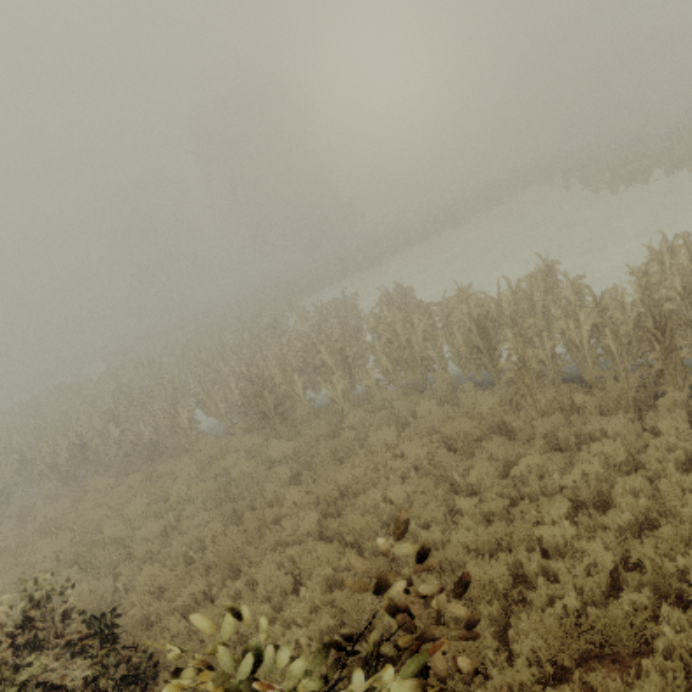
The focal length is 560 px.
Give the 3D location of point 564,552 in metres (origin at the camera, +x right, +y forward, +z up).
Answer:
(2.72, 6.52, -2.57)

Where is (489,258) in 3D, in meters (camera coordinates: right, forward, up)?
(7.40, 28.47, 4.36)

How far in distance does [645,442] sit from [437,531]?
3.33 metres

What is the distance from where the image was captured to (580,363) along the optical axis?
34.8ft

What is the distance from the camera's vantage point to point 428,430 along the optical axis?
11.1 meters

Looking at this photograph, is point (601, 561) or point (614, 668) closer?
point (614, 668)

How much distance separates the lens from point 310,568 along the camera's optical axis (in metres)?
8.19

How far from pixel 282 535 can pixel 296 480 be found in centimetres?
258

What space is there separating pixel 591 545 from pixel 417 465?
179 inches

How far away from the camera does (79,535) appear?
1380cm

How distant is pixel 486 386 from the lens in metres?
12.8

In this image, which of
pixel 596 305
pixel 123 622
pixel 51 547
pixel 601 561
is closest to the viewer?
pixel 601 561

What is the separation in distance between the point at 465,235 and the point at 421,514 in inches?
1316

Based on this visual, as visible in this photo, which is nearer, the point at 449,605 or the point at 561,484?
the point at 449,605

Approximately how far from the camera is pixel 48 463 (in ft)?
66.0

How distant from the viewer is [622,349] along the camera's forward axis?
31.7 ft

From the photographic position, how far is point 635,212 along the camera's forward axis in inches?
971

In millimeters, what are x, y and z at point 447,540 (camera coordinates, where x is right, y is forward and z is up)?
(1471, 7727, -2805)

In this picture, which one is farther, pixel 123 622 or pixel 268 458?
pixel 268 458

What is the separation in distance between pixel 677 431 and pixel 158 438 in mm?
14700

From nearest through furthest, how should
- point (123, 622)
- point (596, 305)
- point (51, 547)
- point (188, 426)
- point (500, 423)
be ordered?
1. point (123, 622)
2. point (500, 423)
3. point (596, 305)
4. point (51, 547)
5. point (188, 426)

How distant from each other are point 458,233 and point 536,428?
3410cm
